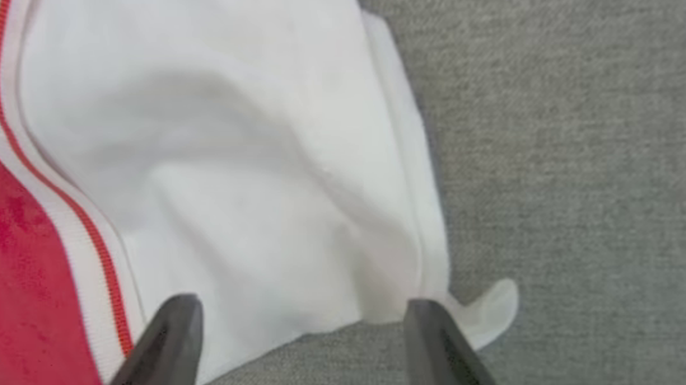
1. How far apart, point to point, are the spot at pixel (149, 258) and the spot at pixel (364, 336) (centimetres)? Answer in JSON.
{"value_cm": 5.6}
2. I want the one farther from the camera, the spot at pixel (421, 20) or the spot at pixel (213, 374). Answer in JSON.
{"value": "spot at pixel (213, 374)"}
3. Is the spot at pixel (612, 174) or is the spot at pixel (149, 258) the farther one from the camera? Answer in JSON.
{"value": "spot at pixel (149, 258)"}
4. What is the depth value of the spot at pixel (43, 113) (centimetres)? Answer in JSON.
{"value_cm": 13.4}
